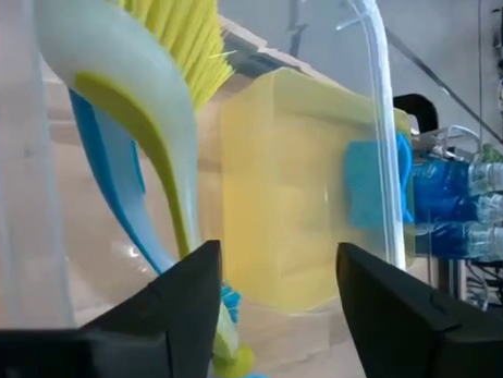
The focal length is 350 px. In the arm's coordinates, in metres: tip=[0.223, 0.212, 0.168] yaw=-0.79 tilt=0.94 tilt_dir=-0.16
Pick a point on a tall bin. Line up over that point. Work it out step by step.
Tall bin: pixel (7, 163)
Spot straight below the gripper: (79, 256)
Gap right in the image ≈ -0.043 m
Gap up in the image ≈ 0.051 m
Image right, in the arm's axes = (cos(yaw), sin(yaw)) = (cos(-0.79), sin(-0.79)) = (0.704, -0.710)
Image up, in the arm's axes = (-sin(yaw), cos(yaw)) = (0.710, 0.704)
Move = gap right * image right + gap up * image up = -0.043 * (0.704, -0.710) + 0.051 * (0.710, 0.704) = (0.006, 0.066) m
Target = tip + move = (0.223, 0.212) + (0.006, 0.066) = (0.229, 0.278) m
Distance to move = sqrt(0.006^2 + 0.066^2) = 0.066 m
Lined up before the move (within 0.02 m)? 0.066 >= 0.02, so no
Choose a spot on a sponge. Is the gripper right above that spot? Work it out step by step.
Sponge: pixel (370, 187)
Spot straight below the gripper: (79, 256)
Gap right in the image ≈ 0.108 m
Gap up in the image ≈ 0.039 m
Image right, in the arm's axes = (cos(yaw), sin(yaw)) = (cos(-0.79), sin(-0.79)) = (0.704, -0.710)
Image up, in the arm's axes = (-sin(yaw), cos(yaw)) = (0.710, 0.704)
Move = gap right * image right + gap up * image up = 0.108 * (0.704, -0.710) + 0.039 * (0.710, 0.704) = (0.104, -0.049) m
Target = tip + move = (0.223, 0.212) + (0.104, -0.049) = (0.327, 0.163) m
Distance to move = sqrt(0.104^2 + (-0.049)^2) = 0.115 m
Lined up (within 0.02 m)? 0.115 >= 0.02, so no
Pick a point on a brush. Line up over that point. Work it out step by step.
Brush: pixel (138, 98)
Spot straight below the gripper: (79, 256)
Gap right in the image ≈ -0.041 m, after correcting for the viewing angle (in raw pixels, the point is right of the landing spot)
Gap up in the image ≈ 0.047 m
Image right, in the arm's axes = (cos(yaw), sin(yaw)) = (cos(-0.79), sin(-0.79)) = (0.704, -0.710)
Image up, in the arm's axes = (-sin(yaw), cos(yaw)) = (0.710, 0.704)
Move = gap right * image right + gap up * image up = -0.041 * (0.704, -0.710) + 0.047 * (0.710, 0.704) = (0.005, 0.062) m
Target = tip + move = (0.223, 0.212) + (0.005, 0.062) = (0.228, 0.274) m
Distance to move = sqrt(0.005^2 + 0.062^2) = 0.062 m
Lined up before the move (within 0.02 m)? 0.062 >= 0.02, so no
